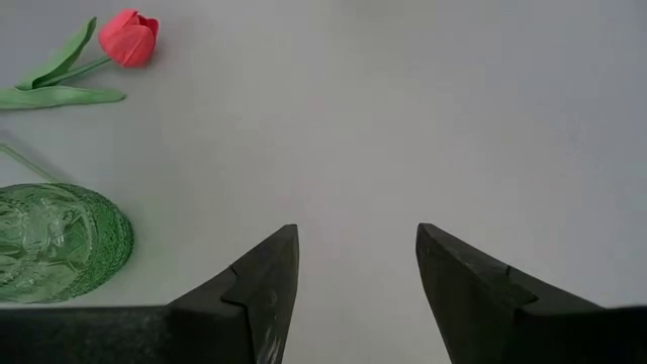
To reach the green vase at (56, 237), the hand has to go left.
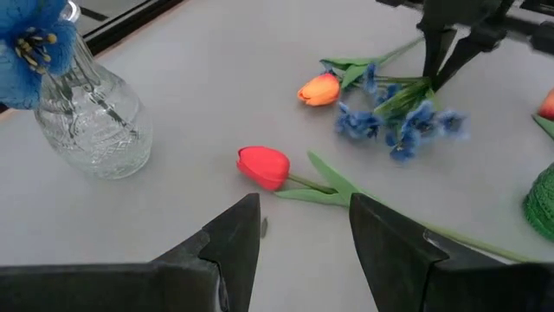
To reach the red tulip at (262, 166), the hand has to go left.
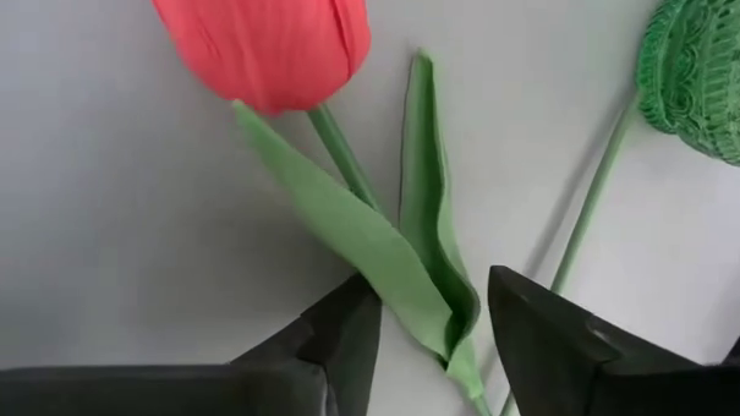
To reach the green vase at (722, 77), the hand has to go right.
